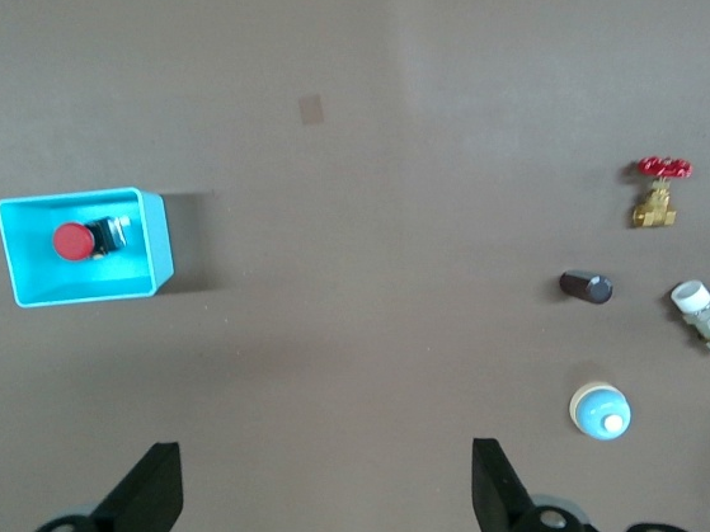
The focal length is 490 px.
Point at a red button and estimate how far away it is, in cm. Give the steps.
Position in the image: (73, 240)
Endpoints: (53, 241), (94, 241)
Apparent size = 94 - 53 = 41 px
True size ≈ 3.9 cm
Distance = focal length × true size / apparent size = 490 × 3.9 / 41 = 46.6 cm
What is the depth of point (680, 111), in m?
0.531
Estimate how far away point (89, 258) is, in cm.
50.4
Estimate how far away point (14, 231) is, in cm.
49.4
